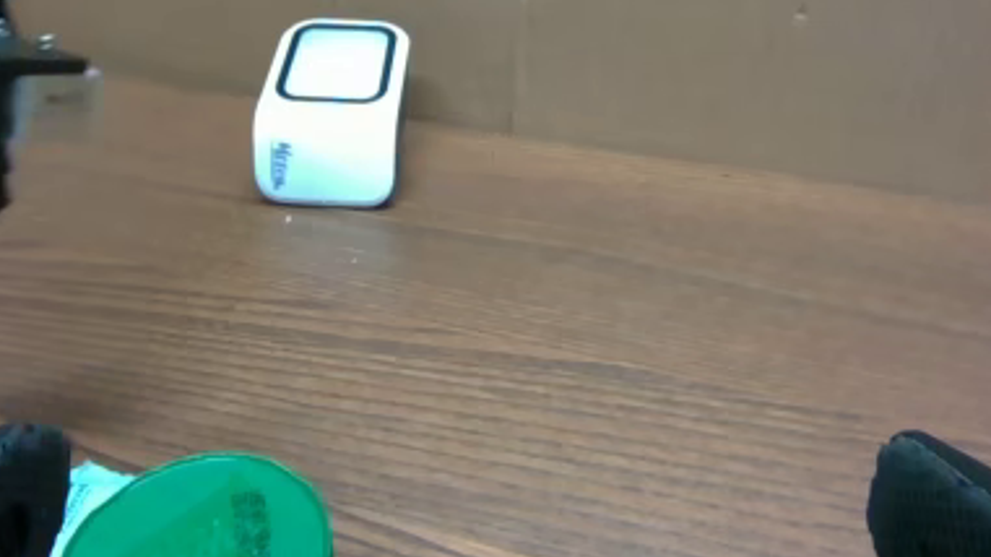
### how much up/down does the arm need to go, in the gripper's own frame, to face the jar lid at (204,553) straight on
10.3cm down.

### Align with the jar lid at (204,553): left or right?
Left.

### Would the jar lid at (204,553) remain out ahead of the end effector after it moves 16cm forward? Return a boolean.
False

